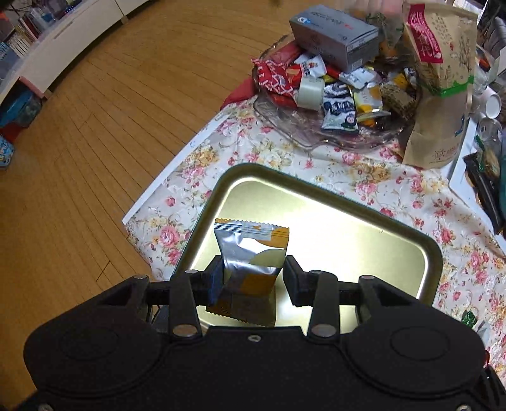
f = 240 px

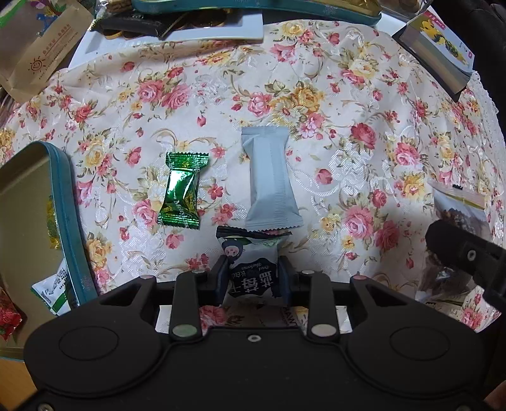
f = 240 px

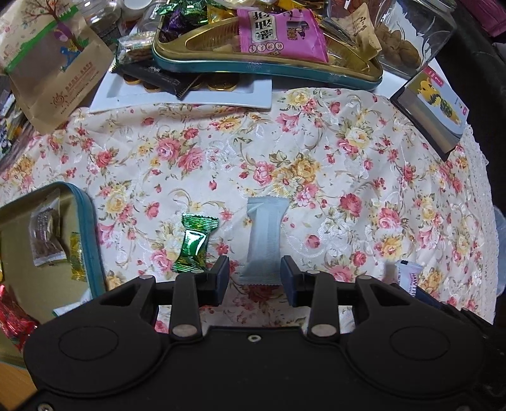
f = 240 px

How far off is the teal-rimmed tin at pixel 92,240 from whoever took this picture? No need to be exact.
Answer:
Approximately 8 in
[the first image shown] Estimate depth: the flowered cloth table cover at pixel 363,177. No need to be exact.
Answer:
Approximately 11 in
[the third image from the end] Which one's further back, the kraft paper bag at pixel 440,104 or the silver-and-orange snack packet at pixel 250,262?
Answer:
The kraft paper bag
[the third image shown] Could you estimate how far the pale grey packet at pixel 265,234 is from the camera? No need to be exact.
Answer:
Approximately 8 in
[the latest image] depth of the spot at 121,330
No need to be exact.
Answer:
Approximately 2 in
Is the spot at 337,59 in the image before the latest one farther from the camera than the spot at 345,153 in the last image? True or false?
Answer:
False
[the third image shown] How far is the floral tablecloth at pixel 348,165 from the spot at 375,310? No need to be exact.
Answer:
Approximately 8 in
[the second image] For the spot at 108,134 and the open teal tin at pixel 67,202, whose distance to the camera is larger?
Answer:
The spot at 108,134
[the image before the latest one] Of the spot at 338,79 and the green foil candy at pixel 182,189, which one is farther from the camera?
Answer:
The spot at 338,79
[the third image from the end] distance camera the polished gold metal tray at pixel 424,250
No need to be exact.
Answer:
Approximately 10 in
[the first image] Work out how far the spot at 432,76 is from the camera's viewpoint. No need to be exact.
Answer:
Approximately 7 in
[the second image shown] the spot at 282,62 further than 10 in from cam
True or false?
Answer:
False
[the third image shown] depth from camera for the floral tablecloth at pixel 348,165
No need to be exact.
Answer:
Approximately 10 in
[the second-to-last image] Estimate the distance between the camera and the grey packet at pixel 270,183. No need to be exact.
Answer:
Approximately 6 in
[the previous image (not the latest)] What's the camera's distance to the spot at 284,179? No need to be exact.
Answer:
Approximately 7 in
